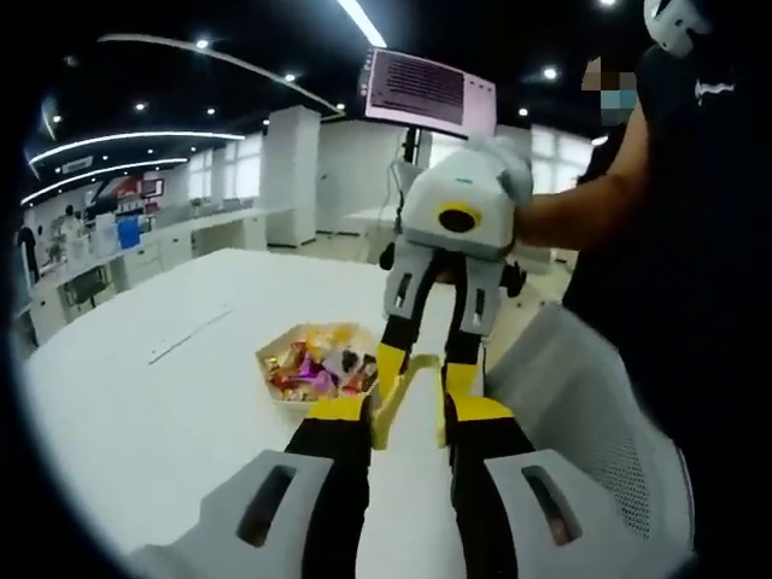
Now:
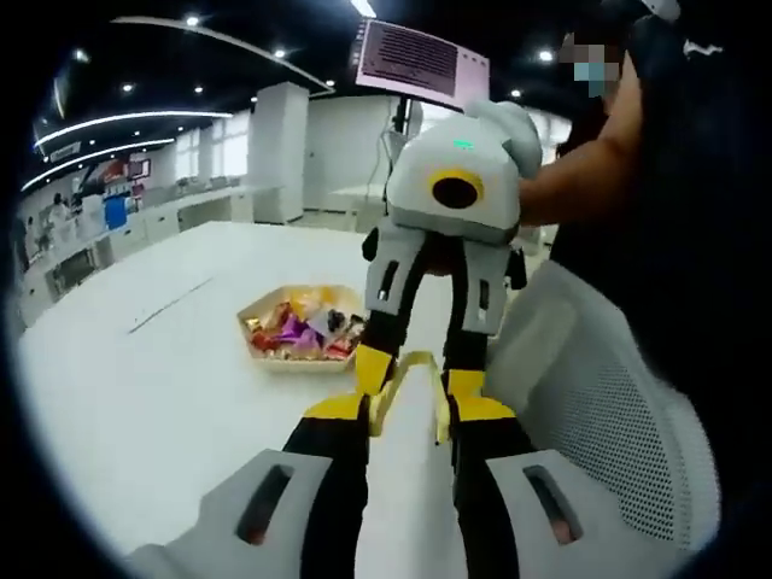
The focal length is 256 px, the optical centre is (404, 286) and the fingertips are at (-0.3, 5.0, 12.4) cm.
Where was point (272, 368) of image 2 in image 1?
[290, 408]
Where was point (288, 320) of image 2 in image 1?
[305, 360]
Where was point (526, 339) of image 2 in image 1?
[530, 377]
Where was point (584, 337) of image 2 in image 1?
[582, 378]
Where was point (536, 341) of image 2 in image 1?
[539, 379]
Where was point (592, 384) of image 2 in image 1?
[587, 422]
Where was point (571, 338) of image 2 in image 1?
[570, 379]
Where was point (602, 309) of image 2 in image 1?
[601, 352]
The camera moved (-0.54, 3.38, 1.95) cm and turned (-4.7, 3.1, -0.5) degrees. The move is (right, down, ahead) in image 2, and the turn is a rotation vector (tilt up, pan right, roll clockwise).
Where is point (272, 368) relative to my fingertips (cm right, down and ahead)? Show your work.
Match in image 1: (290, 408)
Lens distortion: too large to triangulate
Depth ~ 25.9 cm
Right of the camera ~ -15.6 cm
Down from the camera ~ 9.7 cm
Offset = (right, down, depth) - fingertips = (-15.6, 9.7, 25.9) - (-0.3, 5.0, 12.4) = (-15.3, 4.7, 13.5) cm
Would the fingertips close on that exact spot? no
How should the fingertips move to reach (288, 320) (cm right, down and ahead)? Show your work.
Match in image 1: (305, 360)
Lens distortion: too large to triangulate
Depth ~ 33.8 cm
Right of the camera ~ -16.7 cm
Down from the camera ~ 4.9 cm
Offset = (right, down, depth) - fingertips = (-16.7, 4.9, 33.8) - (-0.3, 5.0, 12.4) = (-16.4, -0.1, 21.4) cm
Would the fingertips close on that exact spot? no
